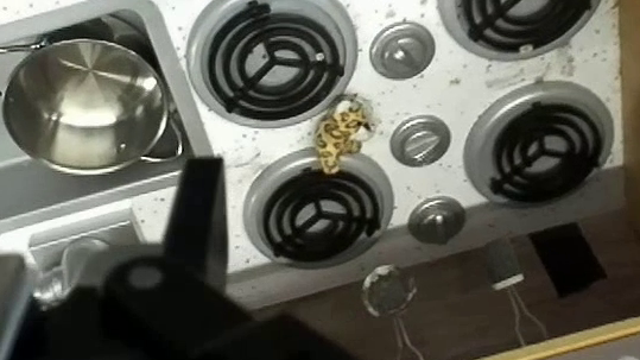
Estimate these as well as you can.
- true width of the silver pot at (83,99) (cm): 13.1
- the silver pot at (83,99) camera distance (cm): 68.7
